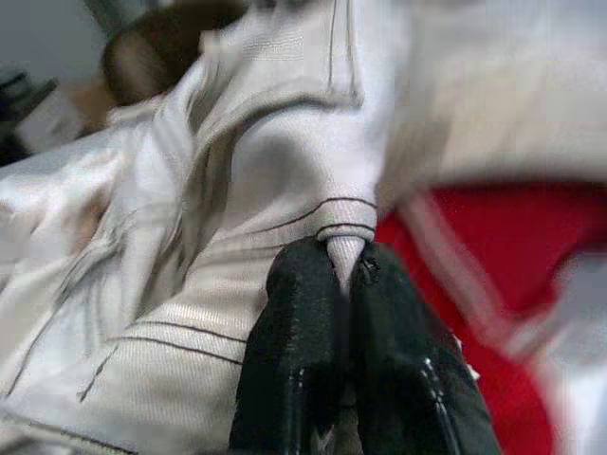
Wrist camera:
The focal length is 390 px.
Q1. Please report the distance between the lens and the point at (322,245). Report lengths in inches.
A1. 3.4 inches

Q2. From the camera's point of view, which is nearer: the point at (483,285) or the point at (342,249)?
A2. The point at (342,249)

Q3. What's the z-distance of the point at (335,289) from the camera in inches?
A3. 2.9 inches

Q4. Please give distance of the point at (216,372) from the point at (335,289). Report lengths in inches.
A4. 1.5 inches

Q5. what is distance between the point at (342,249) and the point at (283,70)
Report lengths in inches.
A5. 2.7 inches

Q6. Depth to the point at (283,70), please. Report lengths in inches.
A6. 4.8 inches

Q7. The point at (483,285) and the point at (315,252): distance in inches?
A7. 2.4 inches

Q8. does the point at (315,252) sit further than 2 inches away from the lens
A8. Yes

